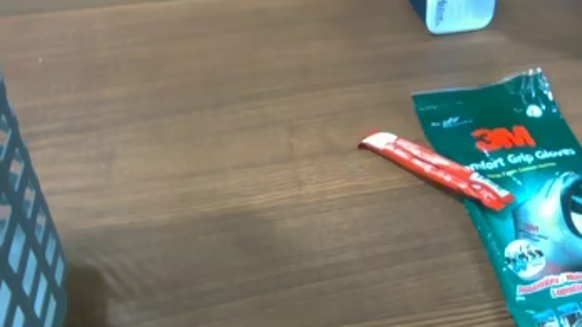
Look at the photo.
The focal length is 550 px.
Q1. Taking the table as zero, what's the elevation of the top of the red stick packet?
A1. 25 millimetres

